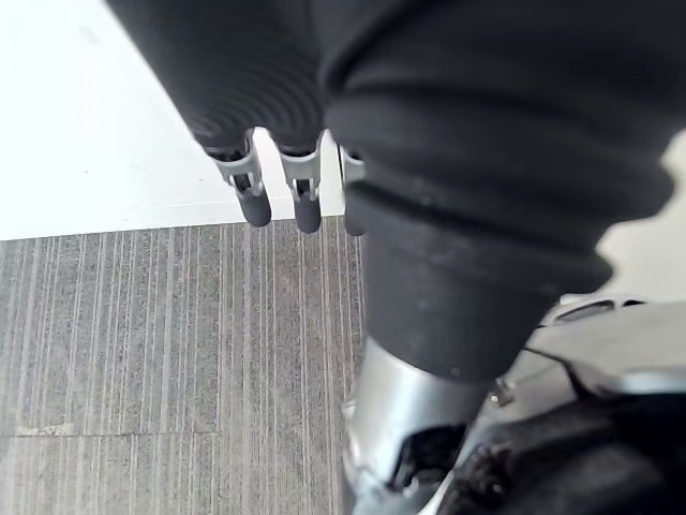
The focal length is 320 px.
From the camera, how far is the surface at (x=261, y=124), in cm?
9.6 cm
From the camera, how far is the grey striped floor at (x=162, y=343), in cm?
59.3 cm
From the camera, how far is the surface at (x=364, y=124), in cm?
5.3 cm
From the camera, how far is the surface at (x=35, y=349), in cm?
59.3 cm
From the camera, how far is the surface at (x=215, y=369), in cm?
58.4 cm
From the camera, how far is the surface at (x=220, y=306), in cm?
60.5 cm
